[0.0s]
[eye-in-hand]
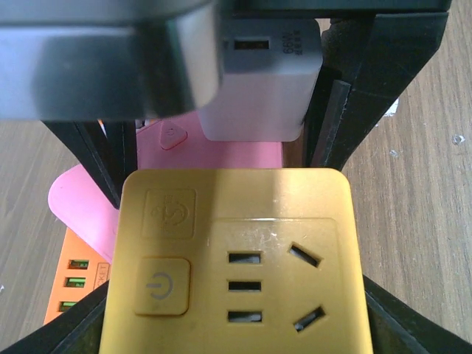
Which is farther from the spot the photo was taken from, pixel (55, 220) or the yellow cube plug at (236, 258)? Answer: Pixel (55, 220)
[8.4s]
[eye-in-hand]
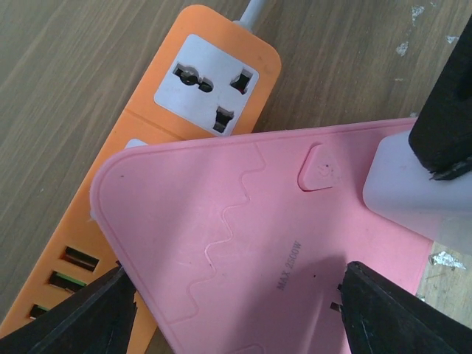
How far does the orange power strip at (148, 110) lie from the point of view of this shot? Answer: Around 0.112 m
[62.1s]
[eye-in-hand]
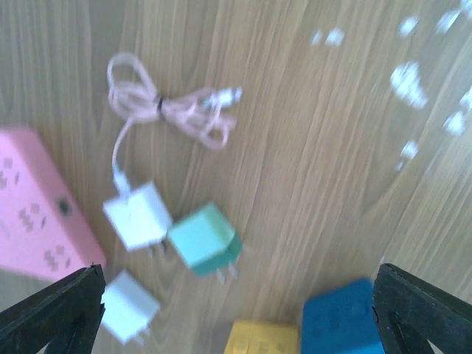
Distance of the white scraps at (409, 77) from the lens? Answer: Around 0.168 m
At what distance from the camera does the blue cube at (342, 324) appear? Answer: Around 0.194 m
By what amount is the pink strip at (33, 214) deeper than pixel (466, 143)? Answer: Around 0.073 m
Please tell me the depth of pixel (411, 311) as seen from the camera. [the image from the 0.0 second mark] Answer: Around 0.062 m
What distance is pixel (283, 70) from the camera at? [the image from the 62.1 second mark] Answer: Around 0.185 m
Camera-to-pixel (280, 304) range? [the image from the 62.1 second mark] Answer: Around 0.251 m
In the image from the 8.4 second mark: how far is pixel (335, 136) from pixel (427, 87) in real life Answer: Around 0.090 m
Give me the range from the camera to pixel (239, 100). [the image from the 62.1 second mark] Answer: Around 0.199 m
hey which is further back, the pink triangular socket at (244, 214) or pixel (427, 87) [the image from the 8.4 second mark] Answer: Pixel (427, 87)
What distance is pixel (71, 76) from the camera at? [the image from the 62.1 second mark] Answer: Around 0.226 m
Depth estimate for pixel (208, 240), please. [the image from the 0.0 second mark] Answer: Around 0.066 m
